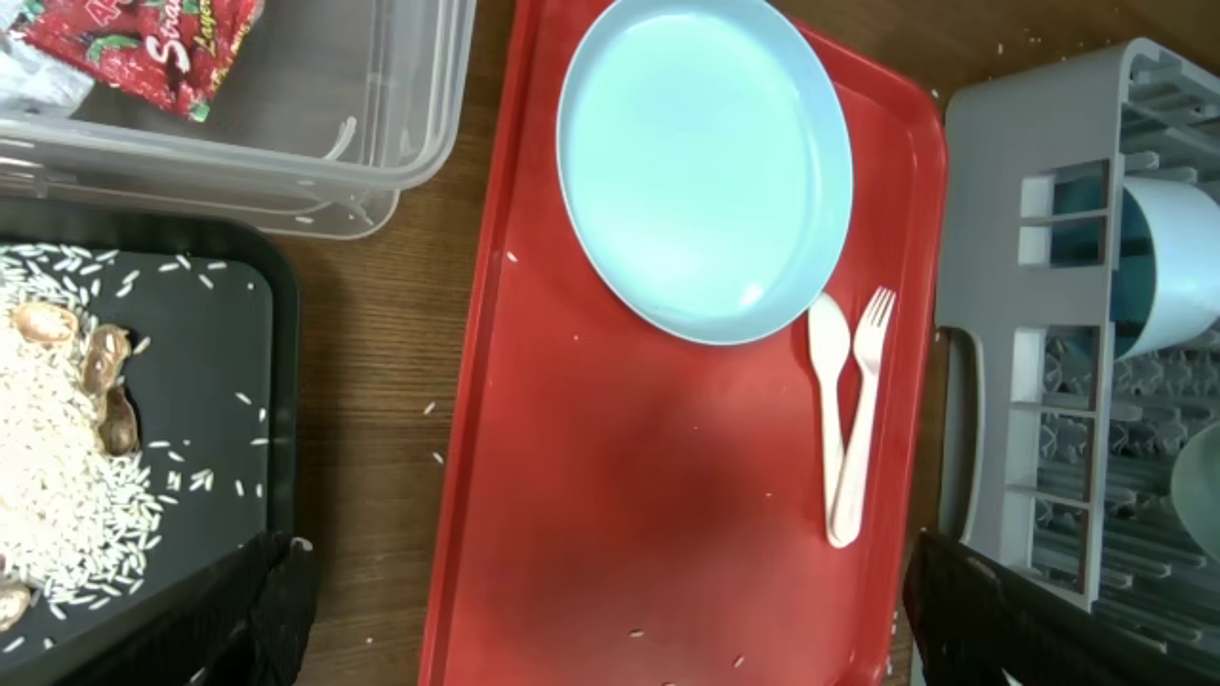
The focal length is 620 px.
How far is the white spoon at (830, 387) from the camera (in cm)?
37.9
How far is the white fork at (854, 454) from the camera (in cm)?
38.7
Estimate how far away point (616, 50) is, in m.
0.30
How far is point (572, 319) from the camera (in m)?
0.30
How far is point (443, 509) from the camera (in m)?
0.28
